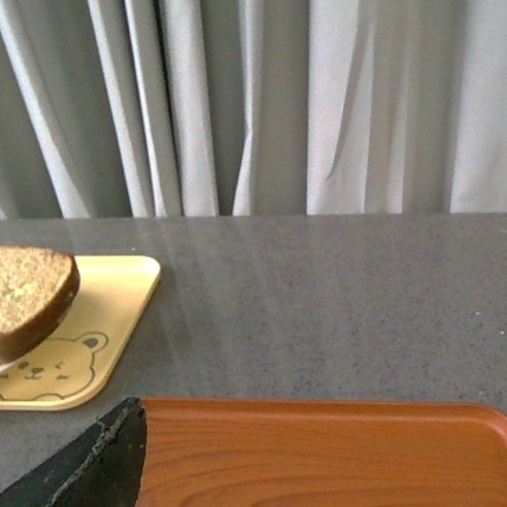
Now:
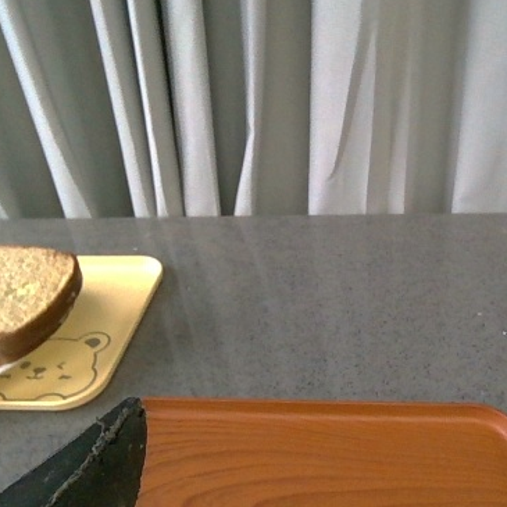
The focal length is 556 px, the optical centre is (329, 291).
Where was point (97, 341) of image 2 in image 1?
[95, 341]
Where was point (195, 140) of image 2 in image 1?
[193, 141]
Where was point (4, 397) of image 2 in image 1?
[2, 398]
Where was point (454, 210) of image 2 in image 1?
[453, 210]
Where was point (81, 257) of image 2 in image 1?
[79, 257]
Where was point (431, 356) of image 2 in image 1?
[429, 355]
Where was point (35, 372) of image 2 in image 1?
[33, 373]
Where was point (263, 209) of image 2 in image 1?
[261, 209]
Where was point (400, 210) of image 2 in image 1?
[398, 210]
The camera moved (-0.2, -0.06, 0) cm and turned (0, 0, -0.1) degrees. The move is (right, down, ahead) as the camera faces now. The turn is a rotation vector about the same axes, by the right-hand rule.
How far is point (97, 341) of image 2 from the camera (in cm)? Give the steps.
Match in image 1: (95, 341)
Lens distortion: small
With the camera's turn undone = (95, 341) rotated by (0, 0, 0.1) degrees = (95, 341)
Disparity in x = 95 − 97 = -2 px, too small to triangulate
Estimated depth ≈ 50.4 cm
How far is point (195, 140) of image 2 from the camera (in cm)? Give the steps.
Match in image 1: (193, 141)
Lens distortion: small
With the camera's turn undone = (193, 141) rotated by (0, 0, 0.1) degrees = (193, 141)
Disparity in x = 193 − 195 = -2 px, too small to triangulate
Estimated depth ≈ 65.5 cm
